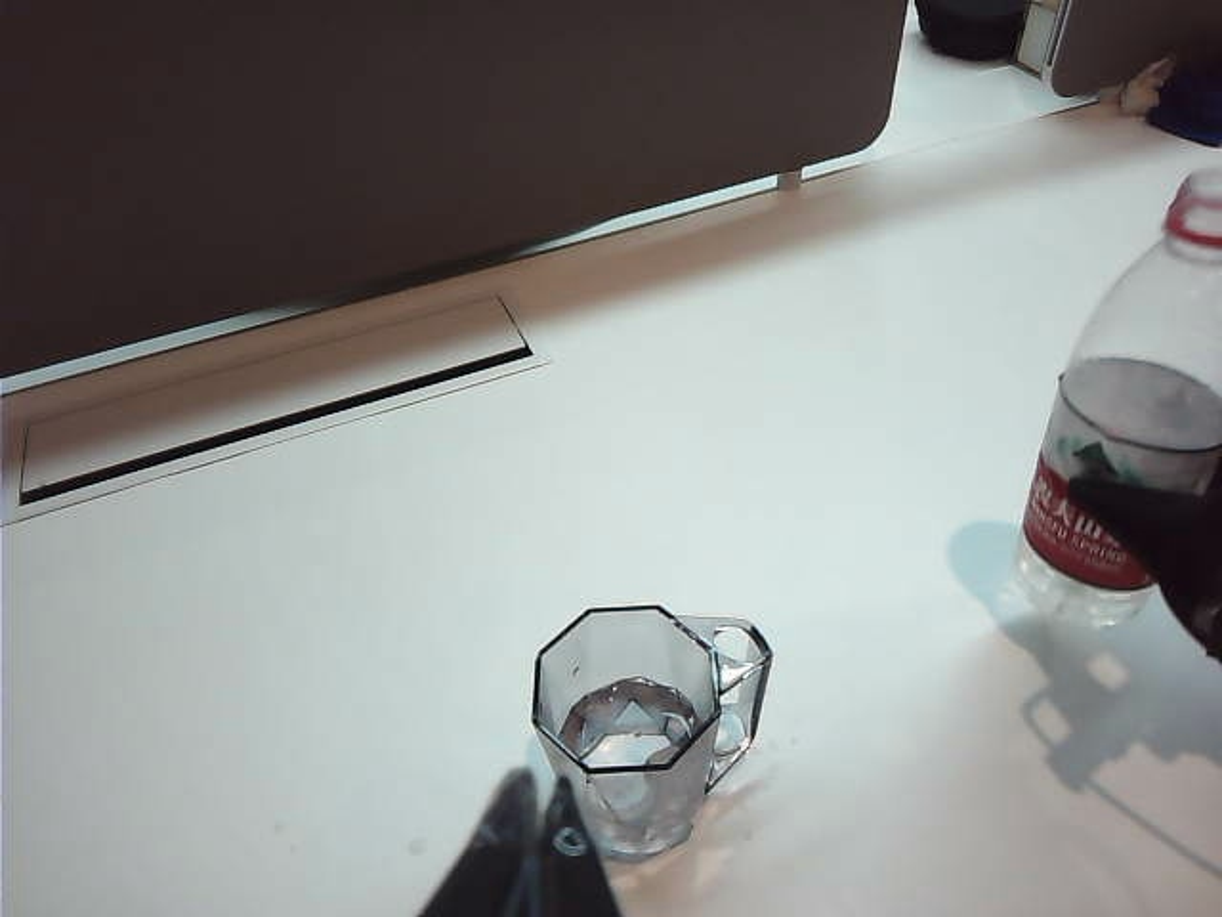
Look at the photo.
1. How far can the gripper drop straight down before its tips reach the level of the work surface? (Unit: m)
0.331 meters
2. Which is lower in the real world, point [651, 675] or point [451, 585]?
point [451, 585]
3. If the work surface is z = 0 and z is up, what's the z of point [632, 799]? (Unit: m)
0.073 meters
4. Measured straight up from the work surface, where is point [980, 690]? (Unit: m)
0.000 meters
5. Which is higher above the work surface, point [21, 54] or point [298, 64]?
point [21, 54]
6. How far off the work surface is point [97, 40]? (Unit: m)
0.247 meters
